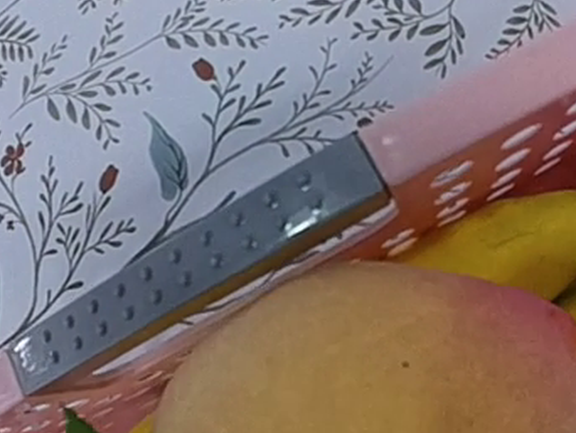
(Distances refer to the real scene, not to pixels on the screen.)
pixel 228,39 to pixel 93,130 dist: 6 centimeters
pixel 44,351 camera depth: 10 centimeters
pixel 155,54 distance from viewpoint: 20 centimeters
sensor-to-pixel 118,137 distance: 20 centimeters
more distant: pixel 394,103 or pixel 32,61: pixel 32,61
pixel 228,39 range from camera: 19 centimeters
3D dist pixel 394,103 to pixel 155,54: 9 centimeters
